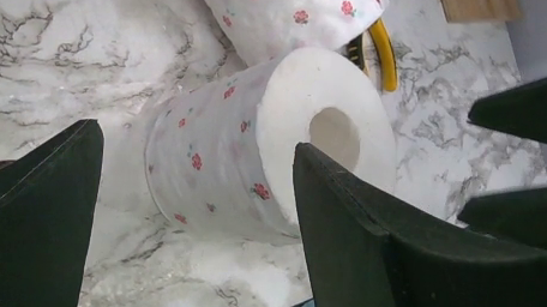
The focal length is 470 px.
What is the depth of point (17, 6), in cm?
28.4
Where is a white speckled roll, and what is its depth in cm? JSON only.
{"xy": [223, 140], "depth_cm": 24.0}
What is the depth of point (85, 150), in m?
0.134
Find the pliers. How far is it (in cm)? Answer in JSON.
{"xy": [385, 54], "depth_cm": 48.6}
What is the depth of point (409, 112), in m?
0.511
